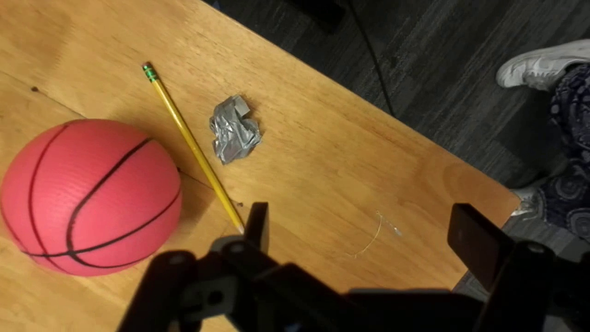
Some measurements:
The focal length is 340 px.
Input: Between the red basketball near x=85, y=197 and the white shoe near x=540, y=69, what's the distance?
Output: Approximately 1.180 metres.
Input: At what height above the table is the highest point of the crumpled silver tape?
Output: Approximately 0.025 metres.
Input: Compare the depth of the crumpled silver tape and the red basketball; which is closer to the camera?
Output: The red basketball.
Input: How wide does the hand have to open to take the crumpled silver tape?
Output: Approximately 0.037 metres.
